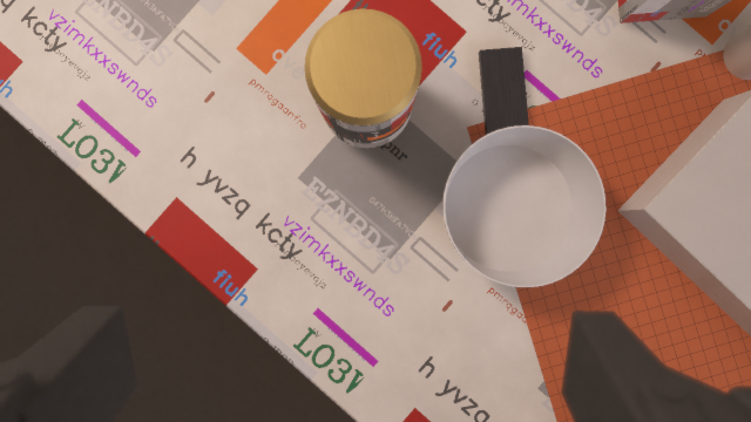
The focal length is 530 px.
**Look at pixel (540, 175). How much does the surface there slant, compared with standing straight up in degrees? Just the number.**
90

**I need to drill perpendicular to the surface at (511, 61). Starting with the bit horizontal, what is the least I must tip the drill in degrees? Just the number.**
90

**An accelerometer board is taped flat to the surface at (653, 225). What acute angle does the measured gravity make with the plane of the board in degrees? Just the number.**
1

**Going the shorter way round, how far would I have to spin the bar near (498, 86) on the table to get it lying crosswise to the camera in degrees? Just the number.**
85

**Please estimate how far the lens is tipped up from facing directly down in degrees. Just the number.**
1

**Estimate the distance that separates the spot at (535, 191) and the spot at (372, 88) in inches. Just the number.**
7.0

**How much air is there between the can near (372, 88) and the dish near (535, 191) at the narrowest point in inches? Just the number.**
1.9

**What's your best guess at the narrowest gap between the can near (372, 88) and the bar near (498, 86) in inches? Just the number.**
2.3

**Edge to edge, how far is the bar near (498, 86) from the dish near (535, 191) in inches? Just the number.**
0.3

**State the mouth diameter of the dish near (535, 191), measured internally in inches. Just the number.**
4.5

